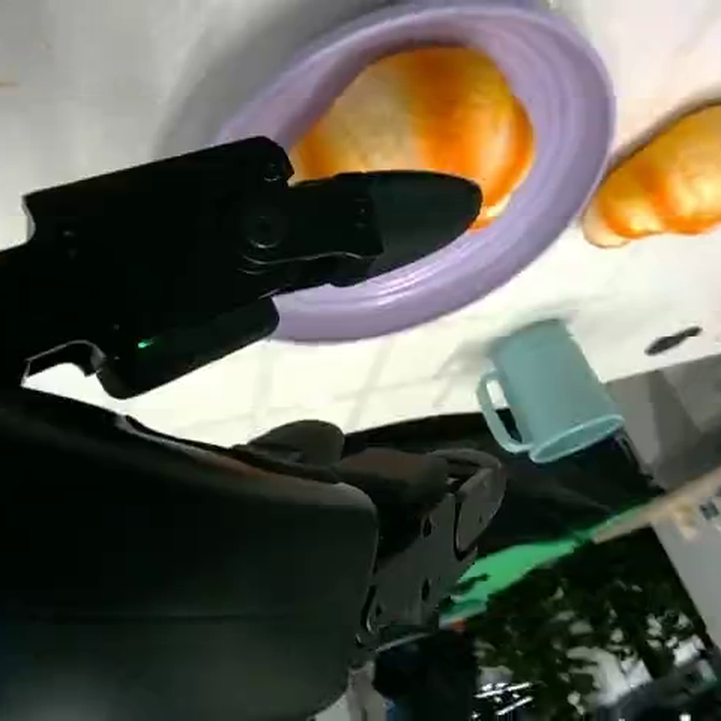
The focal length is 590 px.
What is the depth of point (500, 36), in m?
0.20
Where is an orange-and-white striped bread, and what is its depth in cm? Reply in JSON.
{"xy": [428, 122], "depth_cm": 19.8}
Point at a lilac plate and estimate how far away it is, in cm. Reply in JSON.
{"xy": [571, 167], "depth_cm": 28.2}
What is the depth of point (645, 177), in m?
0.30
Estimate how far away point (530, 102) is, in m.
0.25
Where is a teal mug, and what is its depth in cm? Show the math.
Position in the image: (549, 394)
Opposite edges: (511, 332), (571, 453)
Apparent size = √((571 - 511)² + (453 - 332)²) = 135 px
Actual size ≈ 10.8 cm
Depth = focal length · actual size / apparent size = 590 · 10.8 / 135 = 47.2 cm
